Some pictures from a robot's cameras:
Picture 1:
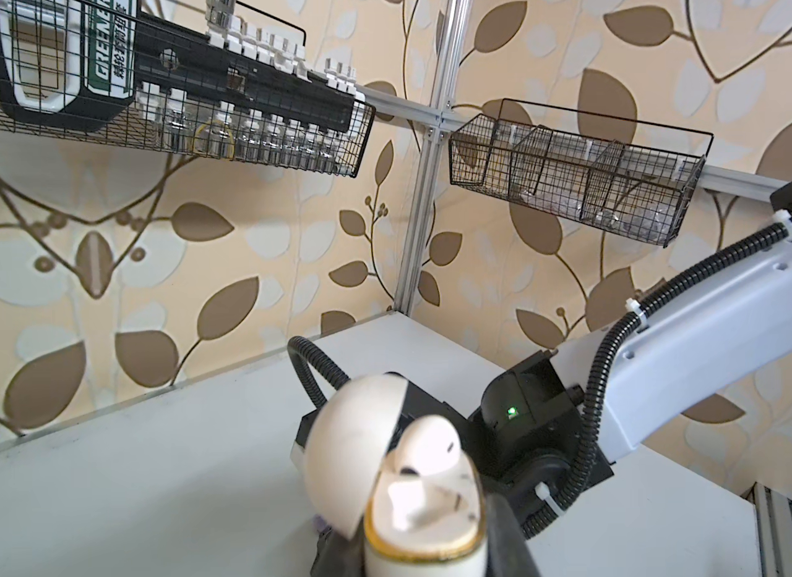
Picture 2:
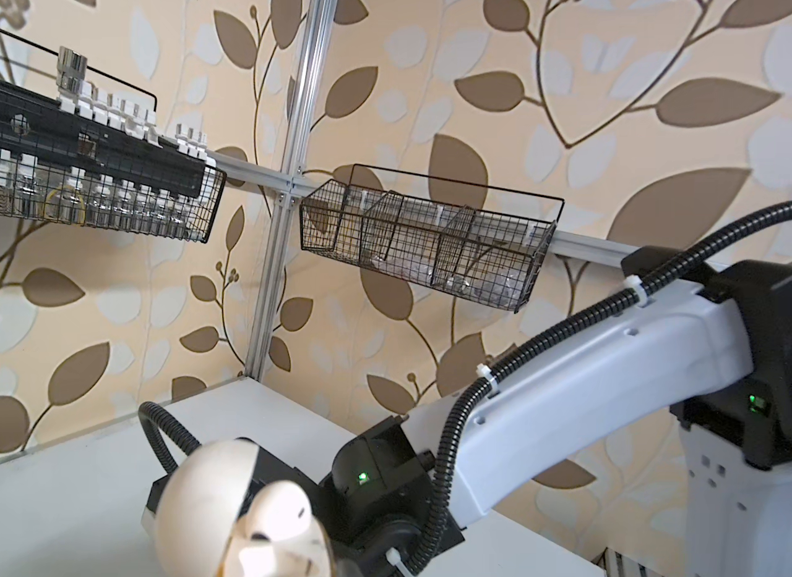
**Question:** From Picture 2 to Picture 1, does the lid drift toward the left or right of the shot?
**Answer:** right

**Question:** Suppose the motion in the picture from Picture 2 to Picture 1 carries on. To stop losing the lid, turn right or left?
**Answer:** right

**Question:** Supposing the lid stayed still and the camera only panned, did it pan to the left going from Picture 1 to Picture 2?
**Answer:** no

